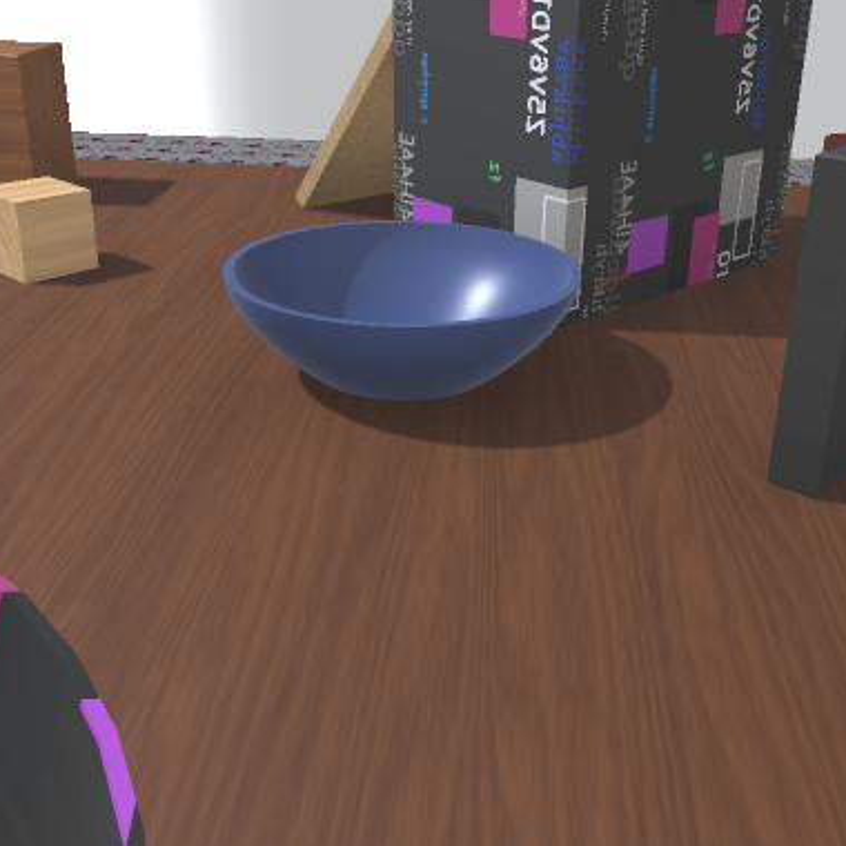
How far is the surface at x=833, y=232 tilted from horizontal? 90 degrees
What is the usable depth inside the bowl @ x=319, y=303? 27 millimetres
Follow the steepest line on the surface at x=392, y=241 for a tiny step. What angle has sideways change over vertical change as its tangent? 23 degrees
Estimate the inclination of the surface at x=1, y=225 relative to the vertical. 0 degrees
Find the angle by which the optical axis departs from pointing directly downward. 65 degrees
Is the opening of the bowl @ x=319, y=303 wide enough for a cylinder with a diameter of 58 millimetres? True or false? true
